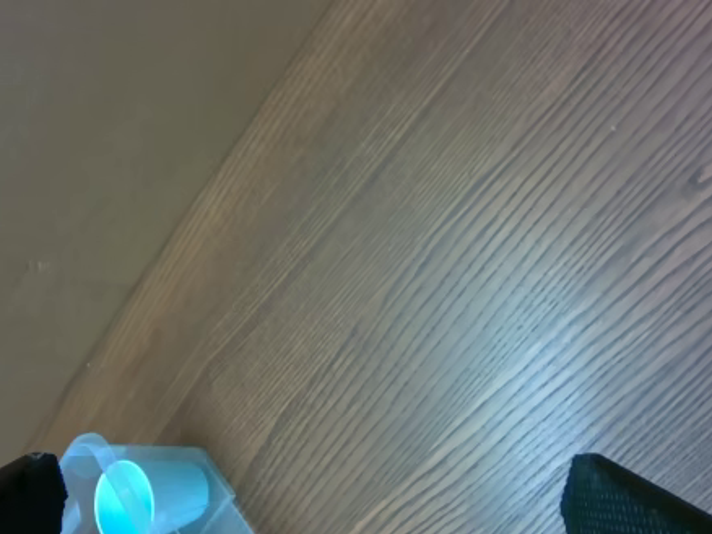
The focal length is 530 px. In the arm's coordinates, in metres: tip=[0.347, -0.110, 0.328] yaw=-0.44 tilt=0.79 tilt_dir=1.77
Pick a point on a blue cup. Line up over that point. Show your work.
Blue cup: at (150, 494)
Where the gripper would land: (549, 412)
Gap right in the picture ≈ -0.299 m
Gap up in the picture ≈ -0.071 m
Picture right, in the arm's axes = (cos(yaw), sin(yaw)) = (cos(-0.44), sin(-0.44)) = (0.905, -0.426)
Picture up, in the arm's axes = (-sin(yaw), cos(yaw)) = (0.426, 0.905)
Move = gap right × picture right + gap up × picture up = -0.299 × (0.905, -0.426) + (-0.071) × (0.426, 0.905) = (-0.301, 0.063) m
Target = tip + move = (0.347, -0.110) + (-0.301, 0.063) = (0.046, -0.047) m
Length of the move = √((-0.301)² + 0.063²) = 0.308 m
Lined up before the move (within 0.02 m)? 0.308 ≥ 0.02, so no
